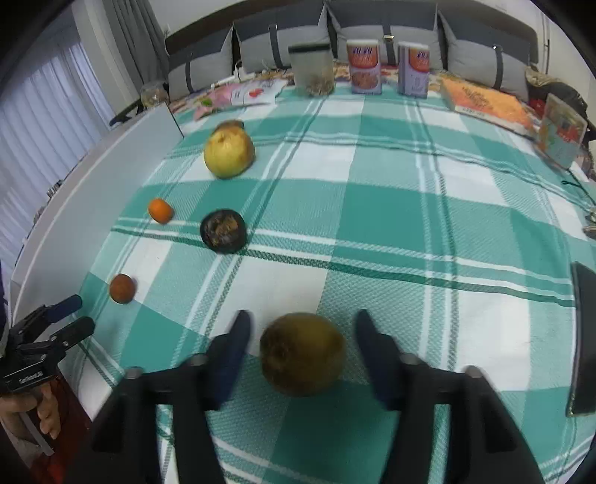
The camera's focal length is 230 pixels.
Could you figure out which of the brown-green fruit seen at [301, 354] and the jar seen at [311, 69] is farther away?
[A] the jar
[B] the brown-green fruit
A
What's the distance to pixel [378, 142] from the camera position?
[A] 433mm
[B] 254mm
B
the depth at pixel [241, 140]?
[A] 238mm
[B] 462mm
A
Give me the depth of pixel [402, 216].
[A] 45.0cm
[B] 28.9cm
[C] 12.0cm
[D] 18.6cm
D
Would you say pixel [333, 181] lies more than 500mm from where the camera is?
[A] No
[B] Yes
A
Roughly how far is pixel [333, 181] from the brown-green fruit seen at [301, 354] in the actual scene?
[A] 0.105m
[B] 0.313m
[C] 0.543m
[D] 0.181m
D
